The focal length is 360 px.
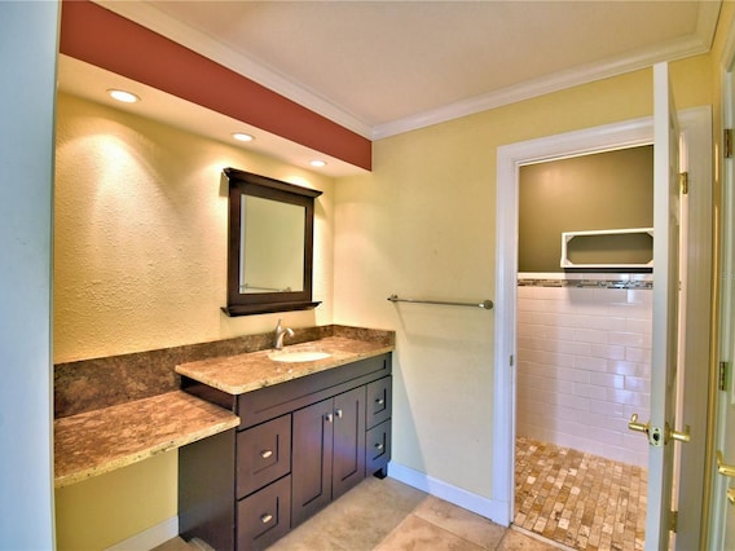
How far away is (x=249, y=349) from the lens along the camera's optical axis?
7.09 ft

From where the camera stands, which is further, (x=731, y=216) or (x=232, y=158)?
(x=232, y=158)

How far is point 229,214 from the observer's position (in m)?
2.05

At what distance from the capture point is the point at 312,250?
2571 millimetres

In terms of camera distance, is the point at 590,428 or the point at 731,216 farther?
the point at 590,428

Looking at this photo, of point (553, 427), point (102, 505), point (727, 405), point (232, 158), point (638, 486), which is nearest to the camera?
point (727, 405)

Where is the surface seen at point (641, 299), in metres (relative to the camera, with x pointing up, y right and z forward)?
(-0.17, 1.98, 2.70)

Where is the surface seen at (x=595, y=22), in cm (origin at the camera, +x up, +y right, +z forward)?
(101, 91, 147)

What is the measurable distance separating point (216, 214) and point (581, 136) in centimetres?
195

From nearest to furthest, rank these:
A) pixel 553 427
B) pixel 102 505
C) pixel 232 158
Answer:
pixel 102 505, pixel 232 158, pixel 553 427

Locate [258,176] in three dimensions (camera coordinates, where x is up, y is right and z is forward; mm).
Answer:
(596, -663, 2146)

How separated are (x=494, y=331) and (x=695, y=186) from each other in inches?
42.1

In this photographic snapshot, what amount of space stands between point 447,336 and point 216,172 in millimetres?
1668

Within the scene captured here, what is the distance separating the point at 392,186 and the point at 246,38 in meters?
1.23

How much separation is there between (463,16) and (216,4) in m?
0.95

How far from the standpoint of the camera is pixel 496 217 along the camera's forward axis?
2.07 m

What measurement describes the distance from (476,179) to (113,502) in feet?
8.13

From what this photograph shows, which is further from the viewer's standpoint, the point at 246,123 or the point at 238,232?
the point at 238,232

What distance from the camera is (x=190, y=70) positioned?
152 centimetres

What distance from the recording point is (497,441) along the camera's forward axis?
6.77ft

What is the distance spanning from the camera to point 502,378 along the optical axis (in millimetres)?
2045

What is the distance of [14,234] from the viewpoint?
18.6 inches

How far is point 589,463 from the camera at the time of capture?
2756mm
